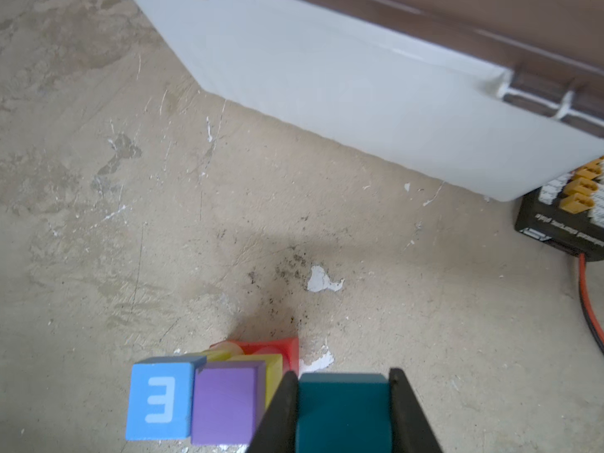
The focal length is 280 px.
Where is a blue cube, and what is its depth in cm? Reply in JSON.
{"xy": [163, 377], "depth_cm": 12.8}
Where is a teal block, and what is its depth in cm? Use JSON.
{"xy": [343, 434], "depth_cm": 8.0}
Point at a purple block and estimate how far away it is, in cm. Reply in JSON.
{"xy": [229, 382], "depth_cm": 12.7}
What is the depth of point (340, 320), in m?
0.233
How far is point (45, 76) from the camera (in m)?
0.287
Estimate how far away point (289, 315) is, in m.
0.234
